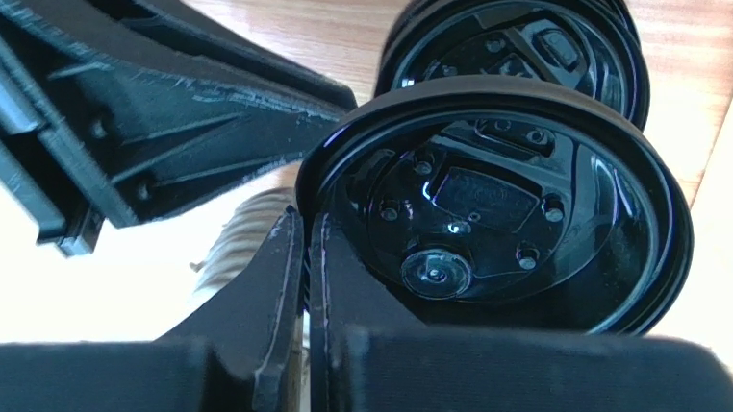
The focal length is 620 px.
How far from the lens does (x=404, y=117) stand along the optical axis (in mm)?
134

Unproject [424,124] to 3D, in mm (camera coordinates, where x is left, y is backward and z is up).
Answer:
(-13, -137, 18)

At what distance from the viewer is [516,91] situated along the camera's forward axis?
12.9cm

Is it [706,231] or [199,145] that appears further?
[706,231]

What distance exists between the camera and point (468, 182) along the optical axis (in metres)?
0.151

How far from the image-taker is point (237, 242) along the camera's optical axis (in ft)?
0.850

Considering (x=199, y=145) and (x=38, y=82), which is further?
(x=199, y=145)

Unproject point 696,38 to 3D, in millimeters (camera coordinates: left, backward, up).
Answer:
(-137, -265, 70)

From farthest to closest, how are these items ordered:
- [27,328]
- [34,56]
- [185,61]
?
1. [27,328]
2. [185,61]
3. [34,56]

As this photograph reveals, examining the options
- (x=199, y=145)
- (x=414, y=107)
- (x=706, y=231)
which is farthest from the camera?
(x=706, y=231)

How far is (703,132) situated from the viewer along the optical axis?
287mm

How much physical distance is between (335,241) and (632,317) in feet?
0.259

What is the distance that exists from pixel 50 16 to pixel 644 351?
161 millimetres

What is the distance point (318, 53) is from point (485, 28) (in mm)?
111

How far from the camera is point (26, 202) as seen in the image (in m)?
0.183

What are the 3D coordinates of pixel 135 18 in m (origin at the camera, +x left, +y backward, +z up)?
(0.072, -0.183, 0.058)

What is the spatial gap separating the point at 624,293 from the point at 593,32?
0.085 m

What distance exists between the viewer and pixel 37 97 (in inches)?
6.37

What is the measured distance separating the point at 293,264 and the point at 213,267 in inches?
5.97

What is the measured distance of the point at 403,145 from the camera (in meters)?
0.144

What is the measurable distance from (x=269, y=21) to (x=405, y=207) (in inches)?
6.57

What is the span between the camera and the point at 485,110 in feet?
0.432

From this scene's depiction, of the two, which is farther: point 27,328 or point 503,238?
point 27,328
